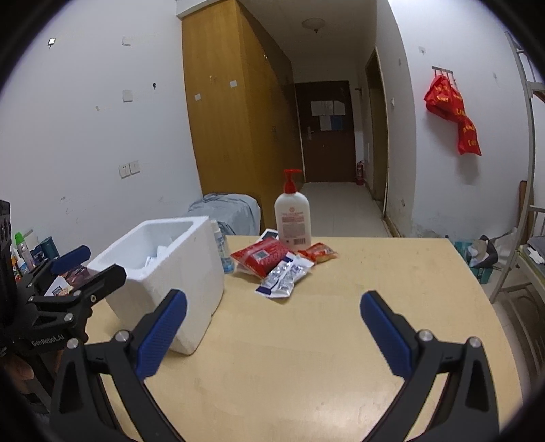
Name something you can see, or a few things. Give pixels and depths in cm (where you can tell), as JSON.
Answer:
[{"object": "small clear spray bottle", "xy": [223, 248]}, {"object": "red snack bag", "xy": [261, 257], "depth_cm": 42.8}, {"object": "table", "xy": [341, 340], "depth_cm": 27.3}, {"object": "pump lotion bottle", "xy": [293, 218], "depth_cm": 47.5}, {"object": "small orange packet", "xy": [320, 253], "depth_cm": 45.1}]

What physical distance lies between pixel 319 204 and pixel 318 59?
2918mm

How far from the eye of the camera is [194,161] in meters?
1.776

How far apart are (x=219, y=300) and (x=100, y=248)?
1057 millimetres

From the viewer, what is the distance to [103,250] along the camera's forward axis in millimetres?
932

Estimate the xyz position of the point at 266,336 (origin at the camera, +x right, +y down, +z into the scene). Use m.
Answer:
(-0.010, 0.166, 0.303)

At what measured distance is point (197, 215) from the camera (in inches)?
62.82

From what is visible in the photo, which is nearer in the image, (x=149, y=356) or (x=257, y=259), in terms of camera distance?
(x=149, y=356)

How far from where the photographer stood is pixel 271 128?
2.039m

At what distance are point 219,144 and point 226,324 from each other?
5.433 feet

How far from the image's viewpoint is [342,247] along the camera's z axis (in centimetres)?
50.7

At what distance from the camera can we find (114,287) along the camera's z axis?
122 mm

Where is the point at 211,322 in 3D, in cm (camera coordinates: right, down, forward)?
(-11.2, 16.3, 33.9)

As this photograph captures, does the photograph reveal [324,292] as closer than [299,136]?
Yes

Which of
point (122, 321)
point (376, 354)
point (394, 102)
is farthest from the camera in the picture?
point (394, 102)

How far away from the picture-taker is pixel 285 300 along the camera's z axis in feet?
1.221

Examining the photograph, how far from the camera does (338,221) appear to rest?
2.386 meters

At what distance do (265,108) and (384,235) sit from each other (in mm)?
1791
